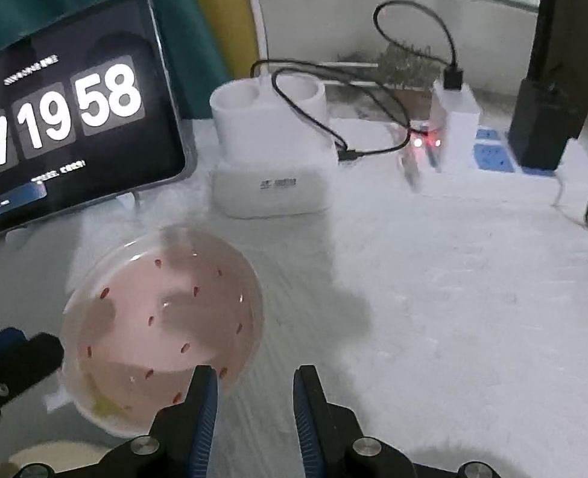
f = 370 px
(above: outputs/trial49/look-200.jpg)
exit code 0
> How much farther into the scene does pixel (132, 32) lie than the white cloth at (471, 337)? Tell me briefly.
1.6 in farther.
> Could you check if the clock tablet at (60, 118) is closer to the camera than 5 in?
nope
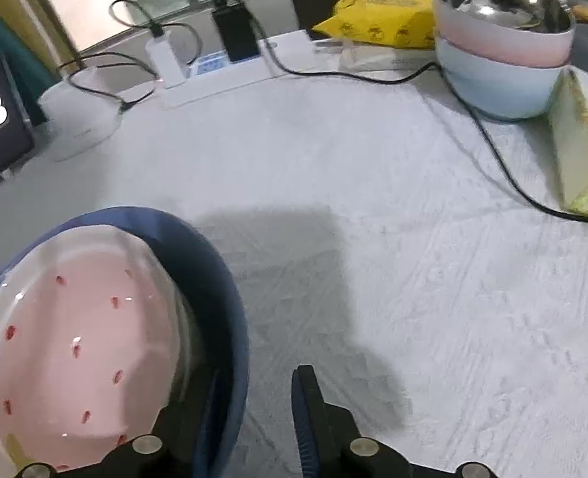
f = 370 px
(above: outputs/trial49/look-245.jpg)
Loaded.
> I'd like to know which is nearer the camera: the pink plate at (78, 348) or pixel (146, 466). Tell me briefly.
That's pixel (146, 466).
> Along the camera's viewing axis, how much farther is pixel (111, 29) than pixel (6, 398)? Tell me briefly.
59.9 in.
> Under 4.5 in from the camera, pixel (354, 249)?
nope
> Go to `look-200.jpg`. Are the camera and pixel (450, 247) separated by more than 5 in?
yep
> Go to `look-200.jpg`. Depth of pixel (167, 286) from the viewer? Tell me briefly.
9.0 in or so.
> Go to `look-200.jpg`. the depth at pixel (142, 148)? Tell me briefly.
Approximately 11.4 in.
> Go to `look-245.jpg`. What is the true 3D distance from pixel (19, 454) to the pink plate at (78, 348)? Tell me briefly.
Around 2.4 in.
